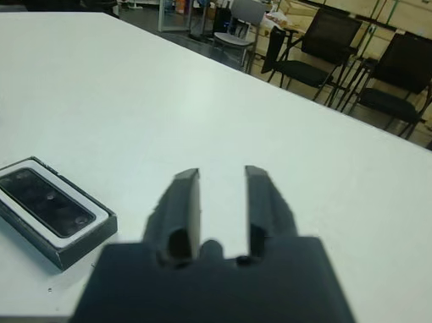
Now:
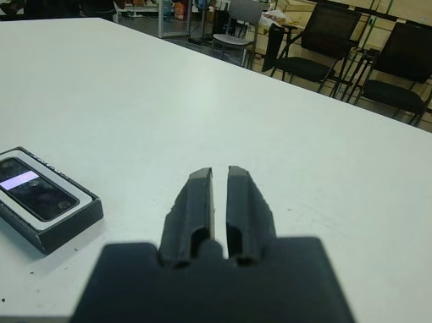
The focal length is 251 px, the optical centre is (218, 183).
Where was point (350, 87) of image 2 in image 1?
[347, 93]
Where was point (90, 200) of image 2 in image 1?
[106, 216]
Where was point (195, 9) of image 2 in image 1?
[196, 5]
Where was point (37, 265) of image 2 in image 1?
[55, 281]
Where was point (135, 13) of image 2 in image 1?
[135, 5]
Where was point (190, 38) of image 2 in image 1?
[190, 34]
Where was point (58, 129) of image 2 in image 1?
[67, 135]
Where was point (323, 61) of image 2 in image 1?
[321, 66]
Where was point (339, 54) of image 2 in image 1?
[338, 60]
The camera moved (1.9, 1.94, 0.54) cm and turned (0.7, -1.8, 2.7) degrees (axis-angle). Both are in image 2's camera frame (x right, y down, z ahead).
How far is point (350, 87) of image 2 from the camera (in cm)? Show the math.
Same point in image 1: (347, 93)
Lens distortion: small
With the camera's turn undone = (347, 93) rotated by (-0.7, 1.8, -2.7) degrees = (352, 89)
Shift in x = 352 - 350 = 2 px, too small to triangulate
Depth ≈ 219.8 cm
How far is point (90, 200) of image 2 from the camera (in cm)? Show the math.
Same point in image 1: (106, 216)
Lens distortion: small
With the camera's turn undone = (106, 216) rotated by (-0.7, 1.8, -2.7) degrees = (117, 224)
Shift in x = 117 - 90 = 27 px
Pixels from centre = 117 - 218 = -101 px
Depth = (focal length * move right - pixels from centre * move ahead) / shift = (251 * 1.9 - (-101) * 0.54) / 27 = (476.9 - (-54.54)) / 27 = 531.44 / 27 = 19.7 cm
